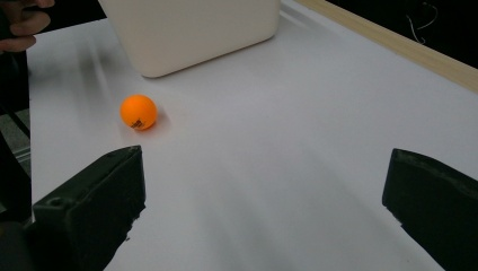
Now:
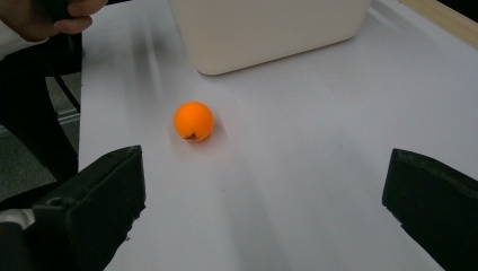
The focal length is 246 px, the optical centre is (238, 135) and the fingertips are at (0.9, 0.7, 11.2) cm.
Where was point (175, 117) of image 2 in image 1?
[121, 109]
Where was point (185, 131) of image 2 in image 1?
[131, 119]
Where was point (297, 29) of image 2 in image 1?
[222, 31]
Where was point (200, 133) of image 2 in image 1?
[144, 120]
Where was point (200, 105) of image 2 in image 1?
[143, 97]
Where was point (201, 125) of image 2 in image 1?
[145, 113]
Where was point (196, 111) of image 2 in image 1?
[139, 101]
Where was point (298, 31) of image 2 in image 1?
[223, 32]
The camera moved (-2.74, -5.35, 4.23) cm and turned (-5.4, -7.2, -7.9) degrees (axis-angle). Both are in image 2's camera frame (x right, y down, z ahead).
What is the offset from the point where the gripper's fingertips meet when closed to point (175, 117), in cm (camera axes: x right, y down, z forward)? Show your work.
In image 1: (121, 109)
Lens distortion: small
With the camera's turn undone = (121, 109) rotated by (5.4, 7.2, 7.9) degrees = (161, 74)
Shift in y = 74 - 117 = -43 px
Pixels from centre = 74 - 135 = -61 px
Depth = (focal length · move down - pixels from centre · move ahead) / shift = (246 · (-5.35) - (-61) · 4.23) / (-43) = (-1316.1 - (-258.03)) / (-43) = -1058.07 / (-43) = 24.6 cm
Right of the camera = (x - centre x) · depth / focal length = (175 - 238) · 24.6 / 246 = -6.3 cm
Down from the camera = (y - centre y) · depth / focal length = (117 - 135) · 24.6 / 246 = -1.8 cm
Offset = (right, down, depth) - fingertips = (-6.3, -1.8, 24.6) - (0.9, 0.7, 11.2) = (-7.2, -2.5, 13.4) cm
If I closed now, would that point be between the fingertips? no
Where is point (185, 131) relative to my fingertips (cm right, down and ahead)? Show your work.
In image 1: (131, 119)
Lens distortion: small
With the camera's turn undone = (131, 119) rotated by (5.4, 7.2, 7.9) degrees = (169, 85)
Shift in y = 85 - 131 = -46 px
Pixels from centre = 85 - 135 = -50 px
Depth = (focal length · move down - pixels from centre · move ahead) / shift = (246 · (-5.35) - (-50) · 4.23) / (-46) = (-1316.1 - (-211.5)) / (-46) = -1104.6 / (-46) = 24.0 cm
Right of the camera = (x - centre x) · depth / focal length = (185 - 238) · 24.0 / 246 = -5.2 cm
Down from the camera = (y - centre y) · depth / focal length = (131 - 135) · 24.0 / 246 = -0.4 cm
Offset = (right, down, depth) - fingertips = (-5.2, -0.4, 24.0) - (0.9, 0.7, 11.2) = (-6.1, -1.1, 12.8) cm
If I closed now, would that point be between the fingertips? no
